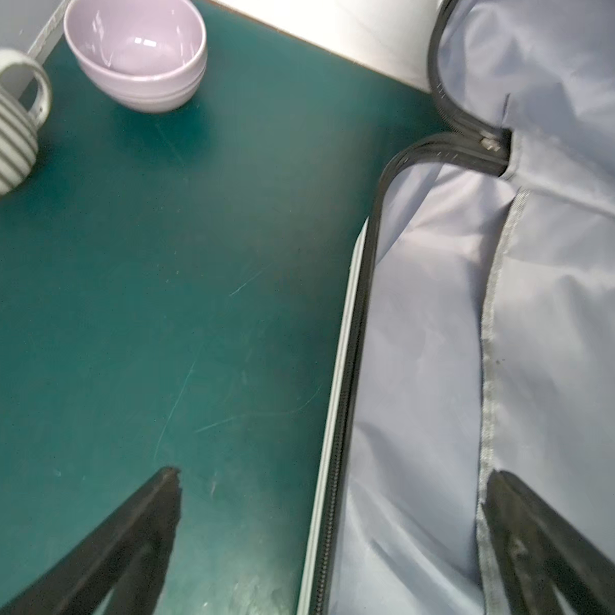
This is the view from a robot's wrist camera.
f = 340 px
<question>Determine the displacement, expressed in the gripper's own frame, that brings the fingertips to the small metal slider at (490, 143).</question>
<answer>Right: 0.128 m; up: 0.069 m; forward: 0.246 m.</answer>
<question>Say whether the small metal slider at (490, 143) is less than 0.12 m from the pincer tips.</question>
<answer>No.</answer>
